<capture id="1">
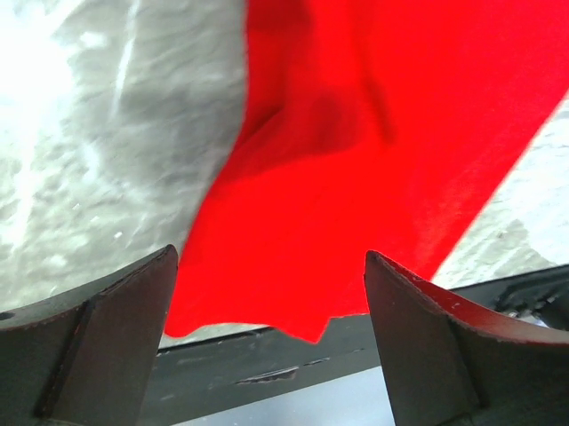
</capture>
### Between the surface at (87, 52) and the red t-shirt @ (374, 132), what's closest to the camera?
the surface at (87, 52)

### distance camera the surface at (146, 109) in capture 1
approximately 154 millimeters

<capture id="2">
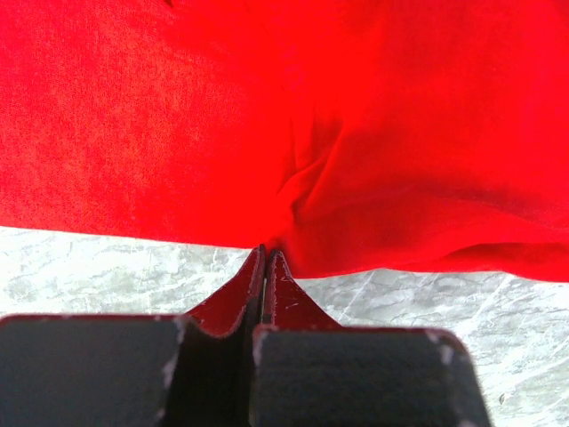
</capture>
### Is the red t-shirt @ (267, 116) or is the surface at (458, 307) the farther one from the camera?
the surface at (458, 307)

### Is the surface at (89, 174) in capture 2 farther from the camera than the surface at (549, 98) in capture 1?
no

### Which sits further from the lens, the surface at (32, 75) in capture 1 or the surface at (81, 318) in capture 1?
the surface at (32, 75) in capture 1

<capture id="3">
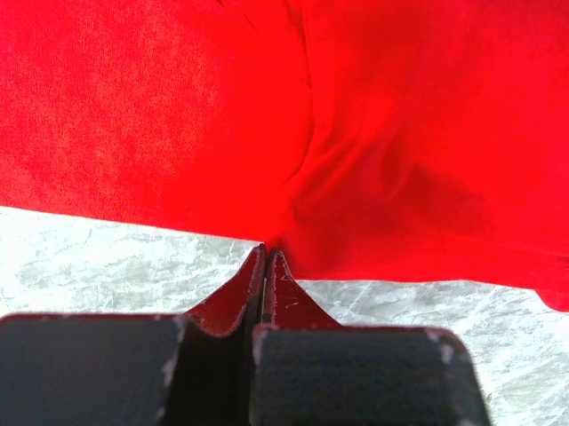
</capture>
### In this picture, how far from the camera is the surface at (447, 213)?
approximately 152 millimeters

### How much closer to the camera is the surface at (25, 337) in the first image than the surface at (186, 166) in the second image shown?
80 millimeters

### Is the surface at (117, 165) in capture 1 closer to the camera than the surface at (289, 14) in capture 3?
no

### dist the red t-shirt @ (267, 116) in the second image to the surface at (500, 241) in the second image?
approximately 122 millimeters

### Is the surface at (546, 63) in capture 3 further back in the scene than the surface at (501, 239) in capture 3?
no

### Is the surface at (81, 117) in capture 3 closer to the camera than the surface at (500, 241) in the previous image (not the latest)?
yes

